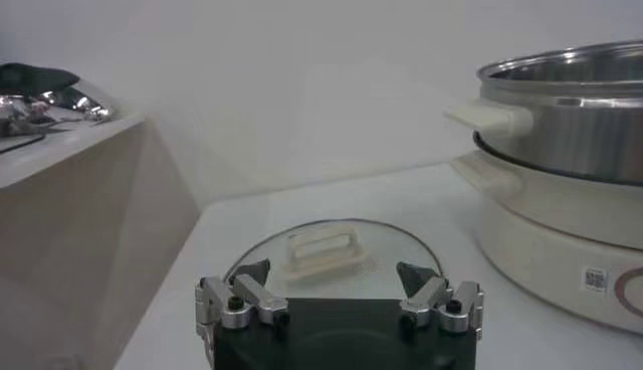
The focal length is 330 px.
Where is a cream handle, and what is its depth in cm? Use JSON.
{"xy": [498, 120], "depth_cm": 28.5}
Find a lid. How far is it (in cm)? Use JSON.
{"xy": [334, 257], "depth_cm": 40.6}
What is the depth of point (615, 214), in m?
0.253
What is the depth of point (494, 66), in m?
0.400
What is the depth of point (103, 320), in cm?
81.1
